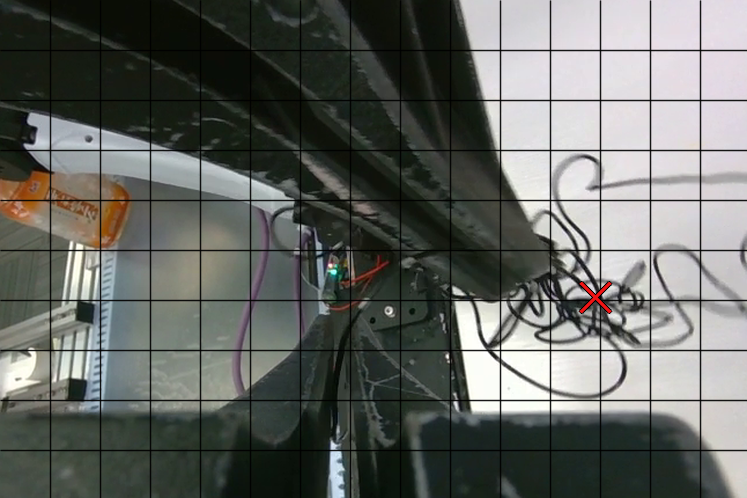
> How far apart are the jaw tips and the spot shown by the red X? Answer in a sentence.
I'd put it at 306 millimetres.
